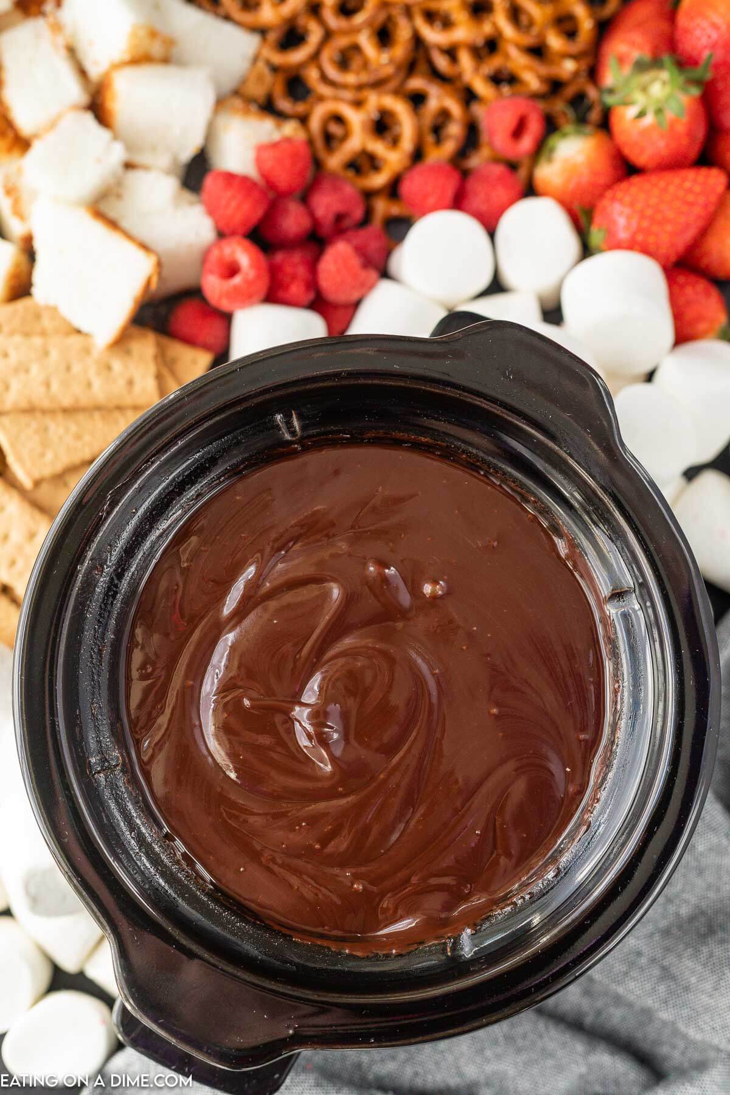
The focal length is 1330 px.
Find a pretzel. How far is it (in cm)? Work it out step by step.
Location: (365, 138)
Edge pixels: (310, 135), (417, 142)
Span in the image = sqrt((417 - 310)^2 + (142 - 135)^2) = 107 px
Real span: about 3.3 cm
Depth = focal length * real span / span in the image = 1330 * 3.3 / 107 = 41.0 cm
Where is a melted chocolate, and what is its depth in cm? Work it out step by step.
Location: (368, 695)
Edge pixels: (328, 449), (403, 948)
Span in the image = sqrt((403 - 328)^2 + (948 - 449)^2) = 505 px
Real span: about 12.4 cm
Depth = focal length * real span / span in the image = 1330 * 12.4 / 505 = 32.7 cm
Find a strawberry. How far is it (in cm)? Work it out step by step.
Location: (658, 113)
Edge pixels: (650, 60), (665, 168)
Span in the image = sqrt((665 - 650)^2 + (168 - 60)^2) = 109 px
Real span: about 3.2 cm
Depth = focal length * real span / span in the image = 1330 * 3.2 / 109 = 39.0 cm
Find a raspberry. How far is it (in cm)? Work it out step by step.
Location: (234, 274)
Edge pixels: (227, 311), (242, 236)
Span in the image = sqrt((242 - 227)^2 + (311 - 236)^2) = 76 px
Real span: about 2.3 cm
Depth = focal length * real span / span in the image = 1330 * 2.3 / 76 = 40.2 cm
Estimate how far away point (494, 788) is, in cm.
32.6
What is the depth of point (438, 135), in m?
0.419
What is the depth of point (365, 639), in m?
0.325
